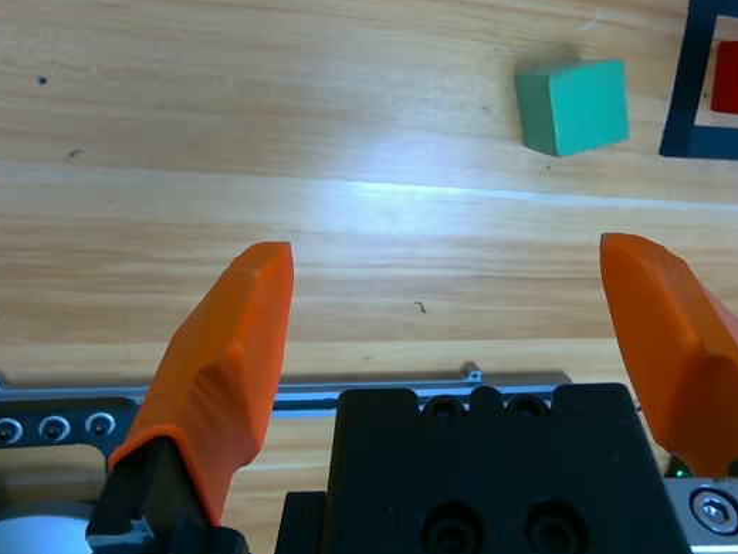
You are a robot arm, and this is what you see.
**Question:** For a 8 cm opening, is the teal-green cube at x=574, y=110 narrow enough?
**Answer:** Yes.

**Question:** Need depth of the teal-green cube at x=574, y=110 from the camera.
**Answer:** 10.5 in.

